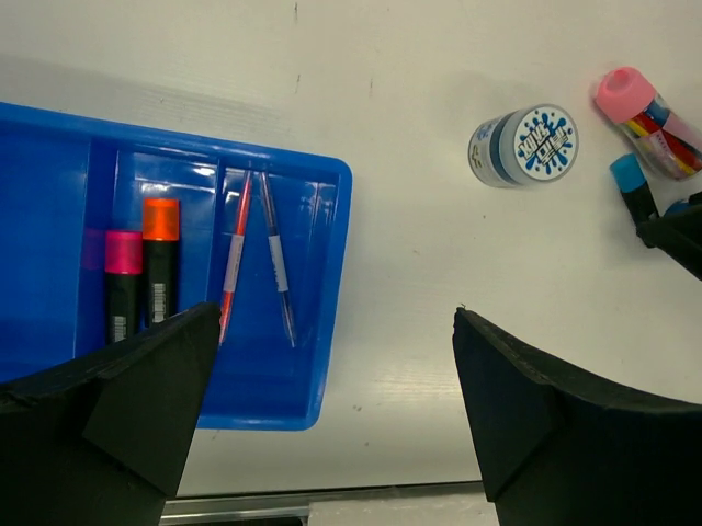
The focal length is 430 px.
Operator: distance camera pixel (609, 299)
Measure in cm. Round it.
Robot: 47 cm.
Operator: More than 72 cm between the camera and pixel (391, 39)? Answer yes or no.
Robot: No.
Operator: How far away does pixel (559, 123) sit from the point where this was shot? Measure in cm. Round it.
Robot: 35 cm.
